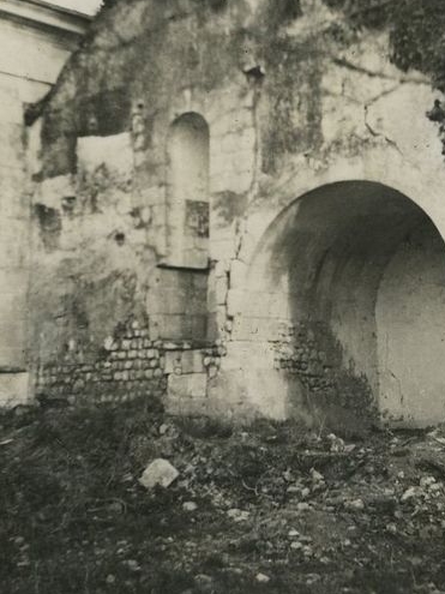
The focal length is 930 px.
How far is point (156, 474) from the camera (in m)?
7.86
